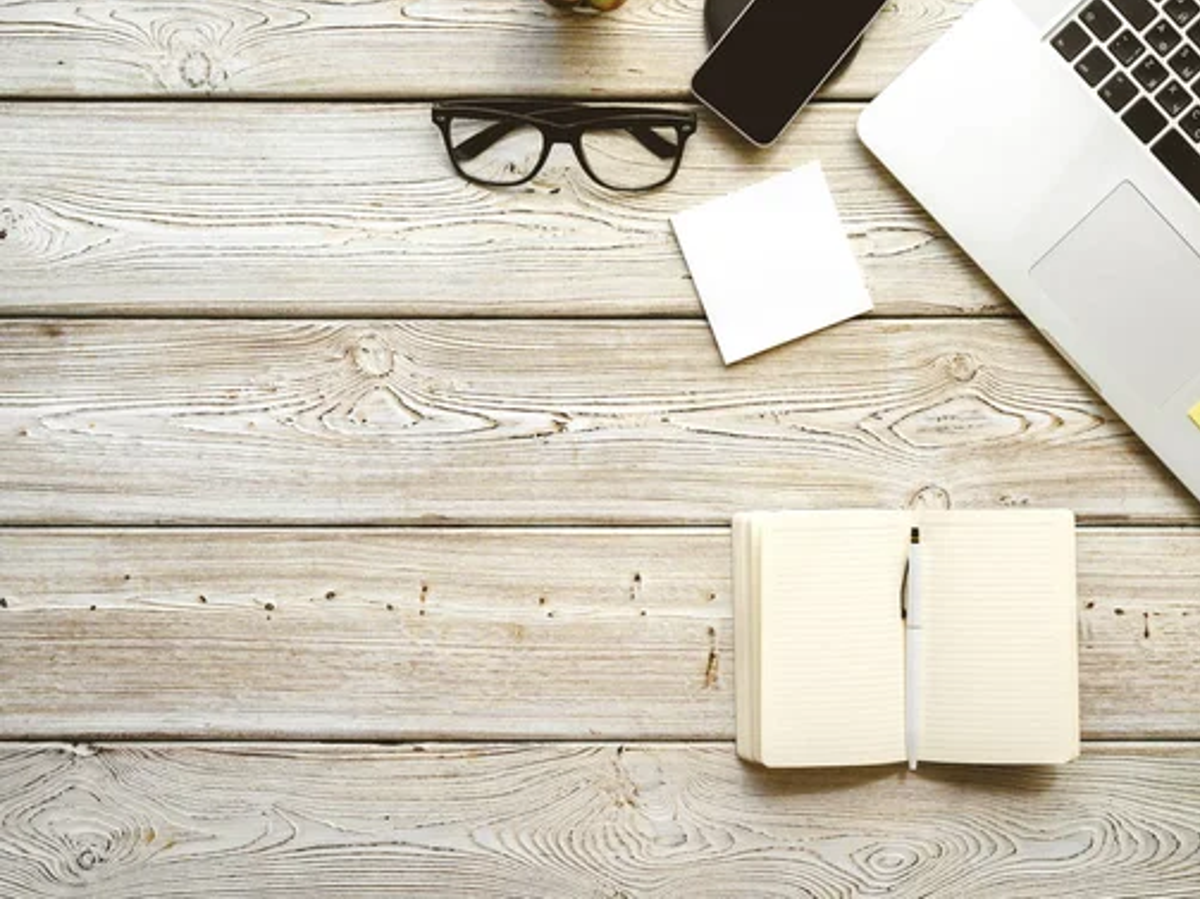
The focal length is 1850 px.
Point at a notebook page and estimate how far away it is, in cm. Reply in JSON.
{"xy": [831, 637], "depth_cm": 100.7}
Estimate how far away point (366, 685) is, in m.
1.033
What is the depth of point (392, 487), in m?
1.034
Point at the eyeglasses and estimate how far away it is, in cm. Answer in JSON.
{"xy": [571, 125], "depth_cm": 102.4}
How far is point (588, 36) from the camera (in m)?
1.038
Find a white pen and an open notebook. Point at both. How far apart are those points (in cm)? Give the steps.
White pen: pixel (912, 649), depth ≈ 100.9 cm
Open notebook: pixel (862, 635), depth ≈ 100.7 cm
Offset across the image ≈ 2.9 cm
Depth offset = 100.9 - 100.7 = 0.2 cm
Distance = sqrt(offset across the image^2 + depth offset^2) = sqrt(2.9^2 + 0.2^2) = 2.9 cm
